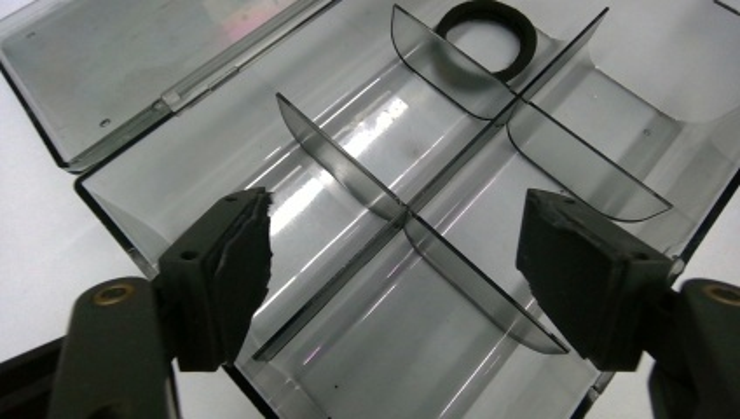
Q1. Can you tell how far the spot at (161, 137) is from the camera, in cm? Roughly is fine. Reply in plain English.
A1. The distance from the camera to the spot at (161, 137) is 15 cm.

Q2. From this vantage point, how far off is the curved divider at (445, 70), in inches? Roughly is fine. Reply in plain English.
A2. The range from the camera to the curved divider at (445, 70) is 6 in.

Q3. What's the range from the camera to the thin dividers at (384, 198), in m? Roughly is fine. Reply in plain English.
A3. The estimated depth of the thin dividers at (384, 198) from the camera is 0.12 m.

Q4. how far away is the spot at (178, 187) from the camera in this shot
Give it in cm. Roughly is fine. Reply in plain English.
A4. The depth of the spot at (178, 187) is 14 cm.

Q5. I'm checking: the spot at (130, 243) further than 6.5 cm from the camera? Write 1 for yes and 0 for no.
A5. 1

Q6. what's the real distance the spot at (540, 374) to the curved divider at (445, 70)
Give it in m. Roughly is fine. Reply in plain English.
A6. Taking depth into account, the spot at (540, 374) and the curved divider at (445, 70) are 0.11 m apart.

